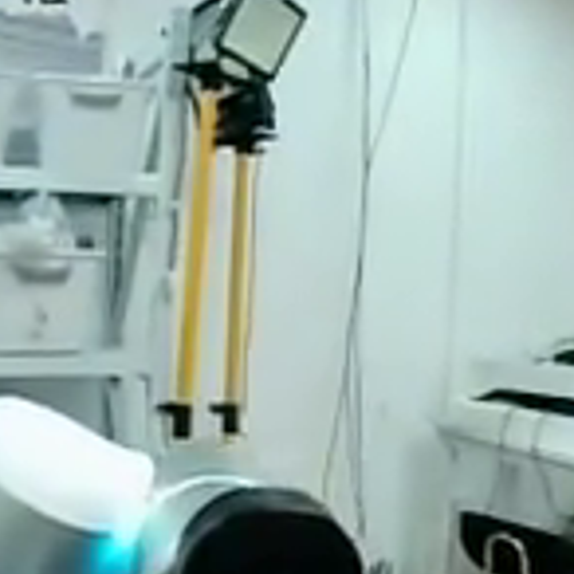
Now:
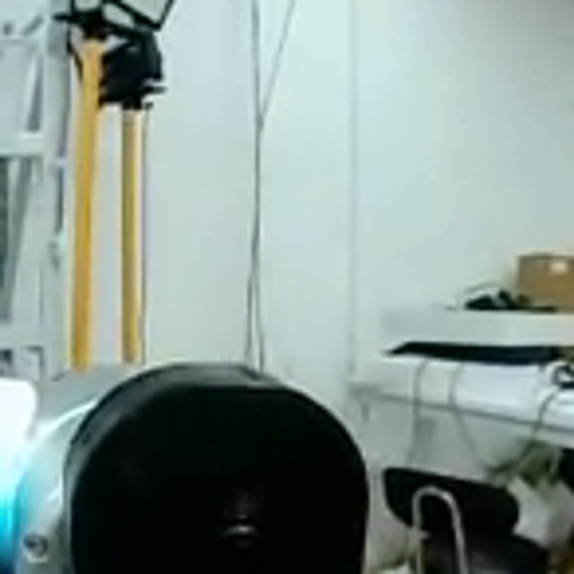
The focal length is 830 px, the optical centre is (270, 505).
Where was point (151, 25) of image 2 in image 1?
[265, 76]
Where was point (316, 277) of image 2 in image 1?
[414, 319]
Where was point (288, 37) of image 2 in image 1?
[397, 85]
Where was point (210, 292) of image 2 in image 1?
[311, 330]
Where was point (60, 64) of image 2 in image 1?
[178, 109]
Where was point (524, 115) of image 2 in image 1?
out of view
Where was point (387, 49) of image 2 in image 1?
[492, 99]
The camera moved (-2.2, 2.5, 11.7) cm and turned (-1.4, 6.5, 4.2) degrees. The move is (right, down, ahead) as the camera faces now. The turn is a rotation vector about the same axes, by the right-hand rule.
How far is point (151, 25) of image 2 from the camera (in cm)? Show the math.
Same point in image 1: (265, 76)
Lens distortion: too large to triangulate
Estimated depth ≈ 153.3 cm
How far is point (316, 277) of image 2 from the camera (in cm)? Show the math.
Same point in image 1: (414, 319)
Lens distortion: too large to triangulate
Estimated depth ≈ 253.5 cm
